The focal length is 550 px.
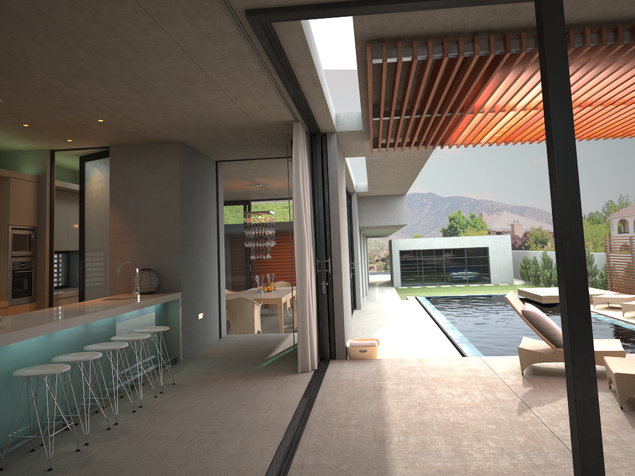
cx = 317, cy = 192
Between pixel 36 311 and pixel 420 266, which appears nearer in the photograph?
pixel 36 311

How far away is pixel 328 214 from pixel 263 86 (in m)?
2.51

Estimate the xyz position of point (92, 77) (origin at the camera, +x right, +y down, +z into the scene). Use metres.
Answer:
(-1.94, -0.99, 4.72)

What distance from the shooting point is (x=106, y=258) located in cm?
776

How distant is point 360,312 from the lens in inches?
575

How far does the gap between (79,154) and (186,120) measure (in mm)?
2774

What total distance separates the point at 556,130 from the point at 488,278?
1189 inches

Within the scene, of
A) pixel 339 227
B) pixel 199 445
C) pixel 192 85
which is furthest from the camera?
pixel 339 227

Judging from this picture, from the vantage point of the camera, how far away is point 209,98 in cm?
553

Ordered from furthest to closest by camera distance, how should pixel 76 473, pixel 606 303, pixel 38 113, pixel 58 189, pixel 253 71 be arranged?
pixel 606 303
pixel 58 189
pixel 38 113
pixel 253 71
pixel 76 473

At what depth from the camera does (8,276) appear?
6977 mm

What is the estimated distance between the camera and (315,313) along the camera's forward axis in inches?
270

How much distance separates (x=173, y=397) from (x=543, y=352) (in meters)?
3.83

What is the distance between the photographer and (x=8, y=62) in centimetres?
429

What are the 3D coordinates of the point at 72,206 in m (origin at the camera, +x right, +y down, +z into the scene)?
(-4.00, 0.24, 8.94)

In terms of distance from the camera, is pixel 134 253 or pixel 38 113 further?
pixel 134 253

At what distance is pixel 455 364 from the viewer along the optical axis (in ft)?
21.3

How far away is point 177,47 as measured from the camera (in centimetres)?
412

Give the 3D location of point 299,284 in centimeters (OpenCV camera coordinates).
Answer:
(-21, 108, 641)

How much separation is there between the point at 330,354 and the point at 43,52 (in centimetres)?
496

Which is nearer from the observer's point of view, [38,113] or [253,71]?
[253,71]

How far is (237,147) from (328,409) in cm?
442

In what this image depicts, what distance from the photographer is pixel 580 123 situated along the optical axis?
255 inches
